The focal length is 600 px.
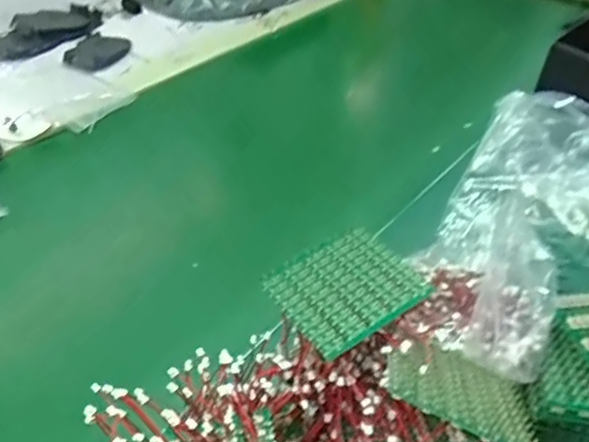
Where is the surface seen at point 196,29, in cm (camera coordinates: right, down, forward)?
(-16.1, -31.3, 98.9)

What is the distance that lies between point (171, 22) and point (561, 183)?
2.178 feet

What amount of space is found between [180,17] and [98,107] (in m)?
0.32

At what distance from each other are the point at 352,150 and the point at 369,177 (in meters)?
0.08

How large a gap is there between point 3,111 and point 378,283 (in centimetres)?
56.5

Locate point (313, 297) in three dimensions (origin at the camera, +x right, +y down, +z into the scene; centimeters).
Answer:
(1.2, 5.0, 39.4)

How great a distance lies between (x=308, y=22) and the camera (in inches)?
45.79

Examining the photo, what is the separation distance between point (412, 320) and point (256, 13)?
29.73 inches

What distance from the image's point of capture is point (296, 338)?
390 millimetres

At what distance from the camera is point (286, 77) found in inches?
50.46

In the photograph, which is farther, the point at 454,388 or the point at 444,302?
the point at 444,302

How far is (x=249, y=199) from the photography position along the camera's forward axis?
1.43 m

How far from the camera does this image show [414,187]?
1420 millimetres

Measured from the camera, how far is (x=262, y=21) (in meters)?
1.04

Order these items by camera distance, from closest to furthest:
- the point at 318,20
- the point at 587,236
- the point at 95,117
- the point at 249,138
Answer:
the point at 587,236
the point at 95,117
the point at 318,20
the point at 249,138

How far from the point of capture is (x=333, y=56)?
1241 millimetres

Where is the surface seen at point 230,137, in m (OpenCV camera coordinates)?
(-0.145, -0.190, 1.373)

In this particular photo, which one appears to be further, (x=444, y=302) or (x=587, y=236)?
(x=587, y=236)

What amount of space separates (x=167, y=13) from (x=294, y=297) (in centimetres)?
76.1

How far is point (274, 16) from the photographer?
3.408ft

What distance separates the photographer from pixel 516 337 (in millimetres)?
406

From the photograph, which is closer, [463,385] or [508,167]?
[463,385]

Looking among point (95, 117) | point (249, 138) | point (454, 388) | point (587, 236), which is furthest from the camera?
point (249, 138)
